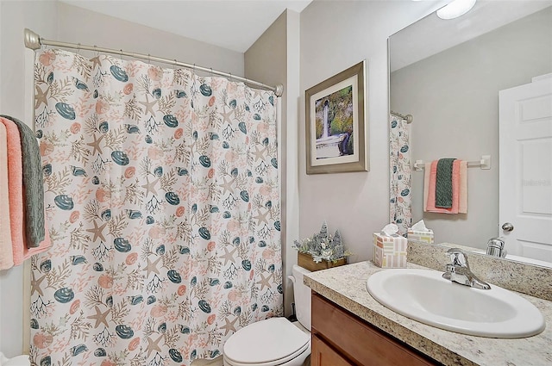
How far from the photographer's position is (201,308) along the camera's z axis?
165 centimetres

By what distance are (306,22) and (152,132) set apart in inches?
53.7

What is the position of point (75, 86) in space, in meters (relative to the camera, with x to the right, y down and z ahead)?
(-1.10, -0.53, 1.37)

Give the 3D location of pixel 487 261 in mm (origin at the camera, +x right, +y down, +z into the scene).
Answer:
(762, 283, 897)

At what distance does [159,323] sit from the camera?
1.54m

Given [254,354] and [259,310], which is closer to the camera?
[254,354]

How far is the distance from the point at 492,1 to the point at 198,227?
180cm

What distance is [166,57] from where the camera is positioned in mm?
2205

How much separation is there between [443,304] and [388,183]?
58 cm

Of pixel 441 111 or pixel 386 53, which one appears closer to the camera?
pixel 441 111

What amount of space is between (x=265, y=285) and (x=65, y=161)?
1470mm

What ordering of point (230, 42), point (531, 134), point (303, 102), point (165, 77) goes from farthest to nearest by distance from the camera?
point (230, 42), point (303, 102), point (165, 77), point (531, 134)

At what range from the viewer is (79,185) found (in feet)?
4.56

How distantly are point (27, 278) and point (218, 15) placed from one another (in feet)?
6.90

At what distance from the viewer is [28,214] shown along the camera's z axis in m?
1.01

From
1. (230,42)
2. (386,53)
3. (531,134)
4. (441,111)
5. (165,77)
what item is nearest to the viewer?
(531,134)

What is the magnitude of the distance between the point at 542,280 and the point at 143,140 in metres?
1.87

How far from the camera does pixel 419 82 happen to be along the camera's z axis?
45.4 inches

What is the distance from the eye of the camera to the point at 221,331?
5.53 ft

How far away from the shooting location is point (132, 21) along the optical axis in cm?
204

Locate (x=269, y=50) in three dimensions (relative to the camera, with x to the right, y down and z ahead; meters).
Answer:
(-0.05, -1.13, 2.12)

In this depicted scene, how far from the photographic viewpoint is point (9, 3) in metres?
1.12

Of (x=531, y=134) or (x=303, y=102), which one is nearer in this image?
(x=531, y=134)
